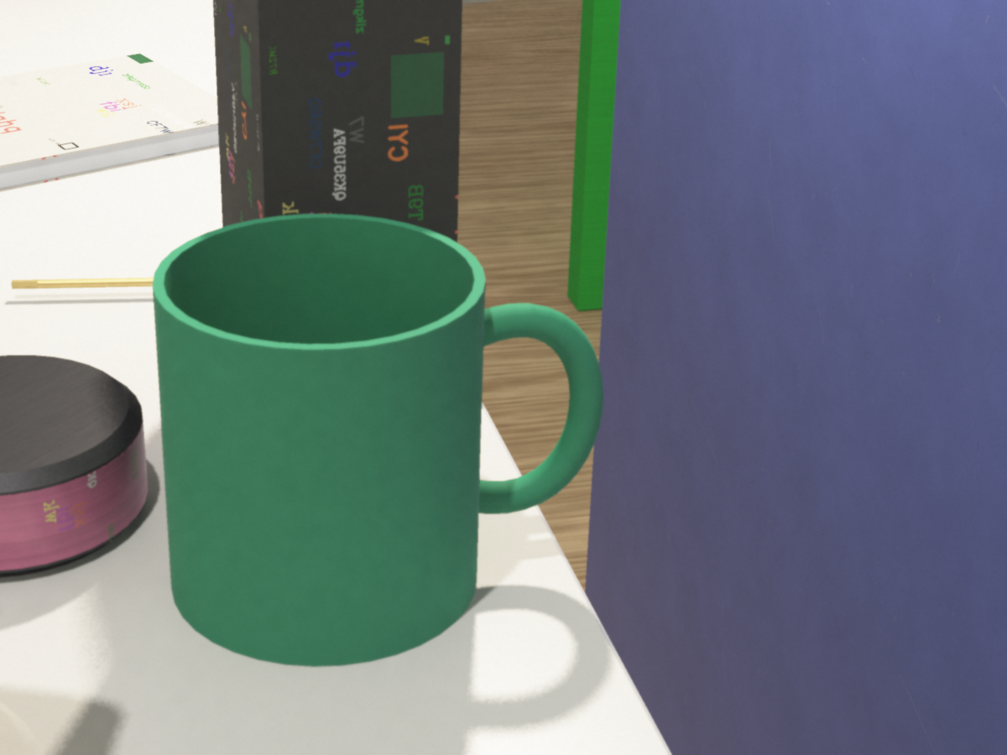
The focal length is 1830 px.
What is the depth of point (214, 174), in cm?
83.5
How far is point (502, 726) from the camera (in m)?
0.484
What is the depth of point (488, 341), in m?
0.514
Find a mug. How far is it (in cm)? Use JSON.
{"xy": [338, 439], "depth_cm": 47.3}
